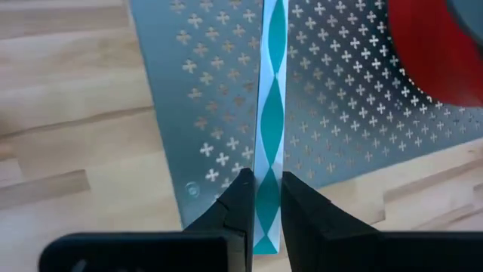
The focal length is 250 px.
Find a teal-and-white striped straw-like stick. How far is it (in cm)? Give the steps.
Location: (270, 105)
Edges: (256, 126), (284, 127)
Span in the image = √((284 − 256)² + (127 − 126)²) = 28 px
Actual span ≈ 1.1 cm
Distance from the camera = focal length × actual span ÷ span in the image = 250 × 1.1 ÷ 28 = 9.8 cm
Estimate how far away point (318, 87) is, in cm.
15.8
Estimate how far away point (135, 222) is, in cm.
26.3
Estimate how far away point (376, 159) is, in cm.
17.7
